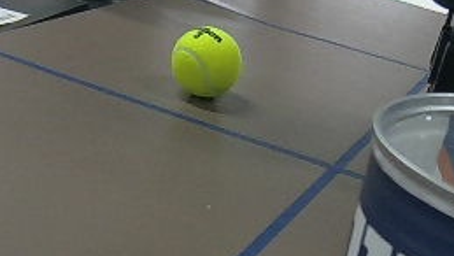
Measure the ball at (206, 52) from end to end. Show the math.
Physical size ≈ 6.6 cm
Edge pixels: (206, 27), (206, 97)
Size in pixels = 97 - 27 = 70 px
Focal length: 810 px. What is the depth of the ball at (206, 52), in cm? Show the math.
Distance = focal length * physical size / size in pixels = 810 * 6.6 / 70 = 76.4 cm
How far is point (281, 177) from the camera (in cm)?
67.1
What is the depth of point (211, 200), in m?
0.608
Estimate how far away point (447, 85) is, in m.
0.663
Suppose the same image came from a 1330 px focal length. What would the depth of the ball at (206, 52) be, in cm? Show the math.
Distance = focal length * physical size / size in pixels = 1330 * 6.6 / 70 = 125.4 cm
